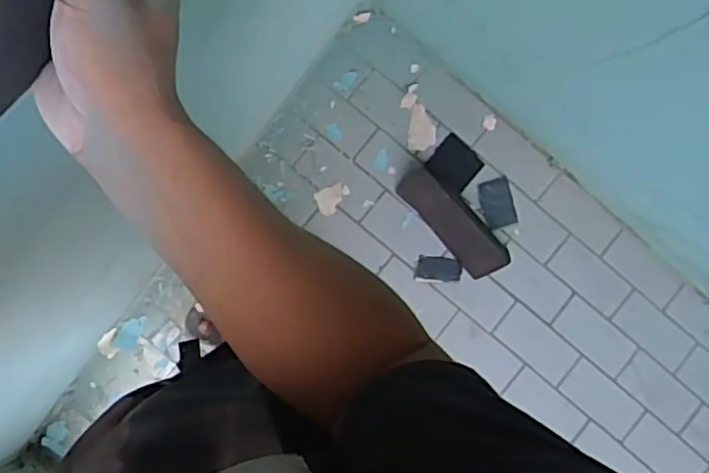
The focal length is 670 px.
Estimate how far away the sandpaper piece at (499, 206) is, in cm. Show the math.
Edges: (491, 179), (503, 229)
True span ≈ 12.3 cm
Span in the image = √((503 − 491)² + (229 − 179)²) = 51 px
Distance from the camera = focal length × true span ÷ span in the image = 670 × 12.3 ÷ 51 = 161.6 cm
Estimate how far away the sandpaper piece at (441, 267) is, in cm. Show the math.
Edges: (414, 267), (462, 271)
True span ≈ 11.3 cm
Span in the image = √((462 − 414)² + (271 − 267)²) = 48 px
Distance from the camera = focal length × true span ÷ span in the image = 670 × 11.3 ÷ 48 = 157.7 cm
